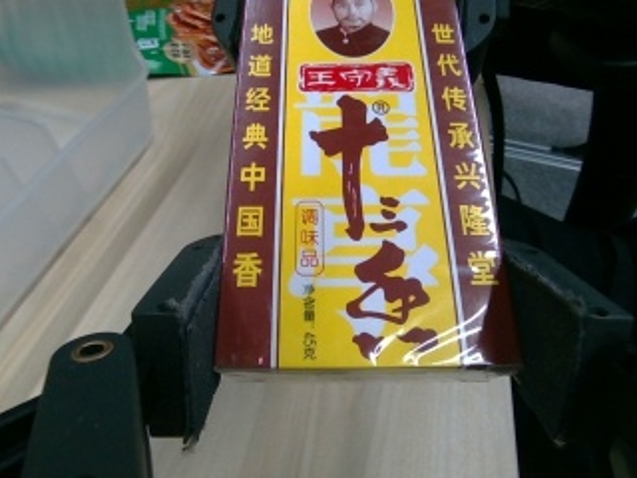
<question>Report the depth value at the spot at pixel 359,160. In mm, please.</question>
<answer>89 millimetres</answer>
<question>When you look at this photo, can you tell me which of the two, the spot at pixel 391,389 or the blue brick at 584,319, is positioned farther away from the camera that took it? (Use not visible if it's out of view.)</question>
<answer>not visible</answer>
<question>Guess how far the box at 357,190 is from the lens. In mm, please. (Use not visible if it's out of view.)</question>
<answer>86 millimetres</answer>
